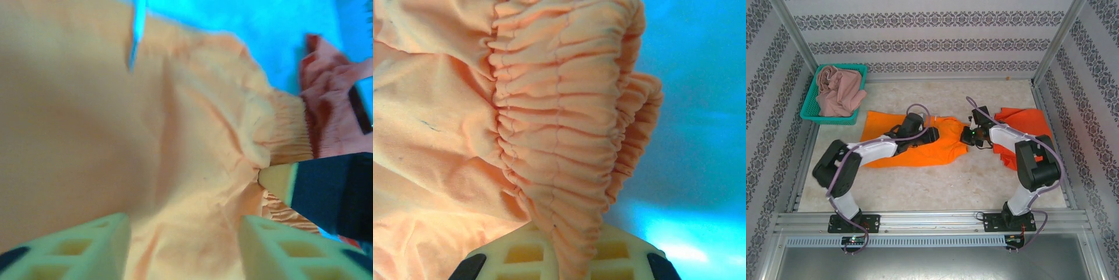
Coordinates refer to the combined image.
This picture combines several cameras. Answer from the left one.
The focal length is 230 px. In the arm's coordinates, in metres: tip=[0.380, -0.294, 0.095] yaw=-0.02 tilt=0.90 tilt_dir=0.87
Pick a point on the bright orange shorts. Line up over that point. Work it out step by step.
Bright orange shorts: pixel (116, 146)
Where the gripper would land: (110, 210)
Offset right in the image ~ 0.002 m
Offset up in the image ~ 0.044 m
Image right, in the arm's axes = (cos(yaw), sin(yaw)) = (cos(-0.02), sin(-0.02)) = (1.000, -0.020)
Image up, in the arm's axes = (-sin(yaw), cos(yaw)) = (0.020, 1.000)
Move = offset right * image right + offset up * image up = 0.002 * (1.000, -0.020) + 0.044 * (0.020, 1.000) = (0.003, 0.044) m
Goal = tip + move = (0.380, -0.294) + (0.003, 0.044) = (0.383, -0.250) m
Length of the move = sqrt(0.003**2 + 0.044**2) = 0.044 m
Lined up already (within 0.02 m)? 0.044 >= 0.02, so no
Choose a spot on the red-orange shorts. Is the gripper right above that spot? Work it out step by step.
Red-orange shorts: pixel (332, 99)
Where the gripper would land: (110, 210)
Offset right in the image ~ 0.265 m
Offset up in the image ~ 0.130 m
Image right, in the arm's axes = (cos(yaw), sin(yaw)) = (cos(-0.02), sin(-0.02)) = (1.000, -0.020)
Image up, in the arm's axes = (-sin(yaw), cos(yaw)) = (0.020, 1.000)
Move = offset right * image right + offset up * image up = 0.265 * (1.000, -0.020) + 0.130 * (0.020, 1.000) = (0.268, 0.125) m
Goal = tip + move = (0.380, -0.294) + (0.268, 0.125) = (0.648, -0.169) m
Length of the move = sqrt(0.268**2 + 0.125**2) = 0.296 m
Lined up (within 0.02 m)? 0.296 >= 0.02, so no
